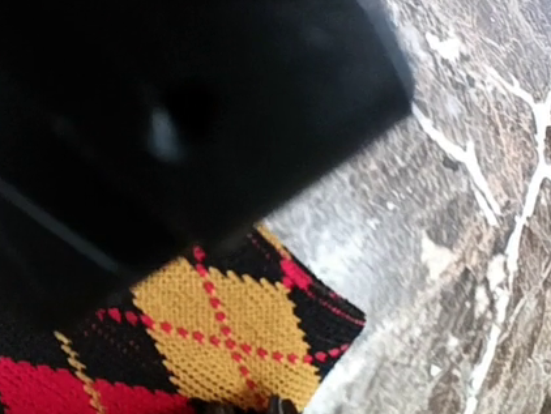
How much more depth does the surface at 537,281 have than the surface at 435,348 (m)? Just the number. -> 0.031
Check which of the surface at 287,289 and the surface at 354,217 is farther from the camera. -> surface at 354,217
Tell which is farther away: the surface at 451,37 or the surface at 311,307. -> surface at 451,37
